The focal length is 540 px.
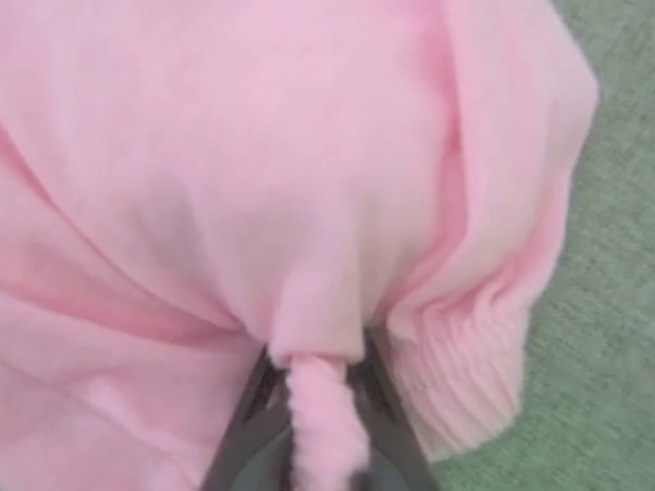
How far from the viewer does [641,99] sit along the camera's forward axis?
114 millimetres

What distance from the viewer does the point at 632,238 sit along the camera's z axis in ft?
0.353

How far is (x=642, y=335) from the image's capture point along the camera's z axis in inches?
4.11

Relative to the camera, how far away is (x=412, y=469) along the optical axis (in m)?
0.066

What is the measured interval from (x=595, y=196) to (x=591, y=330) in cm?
2.7

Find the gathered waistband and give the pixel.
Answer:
[464, 375]

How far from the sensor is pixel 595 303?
0.106 m

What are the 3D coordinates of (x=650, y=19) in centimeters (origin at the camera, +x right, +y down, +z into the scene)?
(6.9, -4.9, 11.8)

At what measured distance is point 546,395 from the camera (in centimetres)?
10.3

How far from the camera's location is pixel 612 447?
10.1cm

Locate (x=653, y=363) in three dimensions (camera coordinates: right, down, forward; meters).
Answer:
(0.063, 0.023, 0.104)

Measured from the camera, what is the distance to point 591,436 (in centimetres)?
10.2

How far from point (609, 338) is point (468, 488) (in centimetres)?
4.0

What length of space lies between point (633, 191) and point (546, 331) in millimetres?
34
